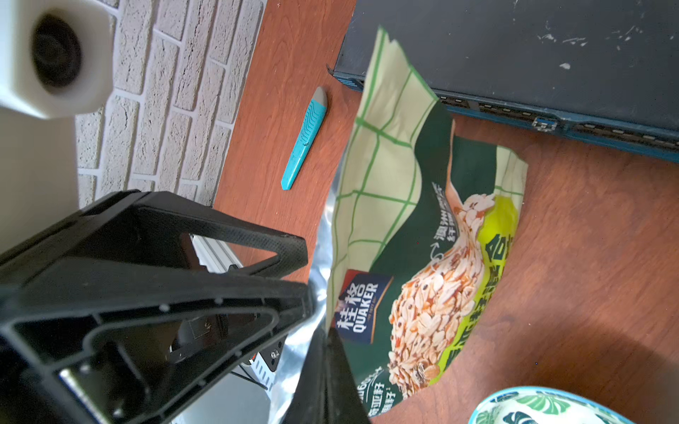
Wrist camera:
Give the vertical distance between the gripper's pointing direction and the leaf-patterned white bowl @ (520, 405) in the hand-mounted camera view. Report lengths in millimetres. No need to be exact.
Answer: down 132mm
Need the left-right offset of the leaf-patterned white bowl wrt the fingertips. Report lengths in millimetres. No need to be exact.
Answer: right 155mm
Along the approach direction, how far must the gripper still advance to reach the leaf-patterned white bowl, in millimetres? No need to be exact.
Answer: 45mm
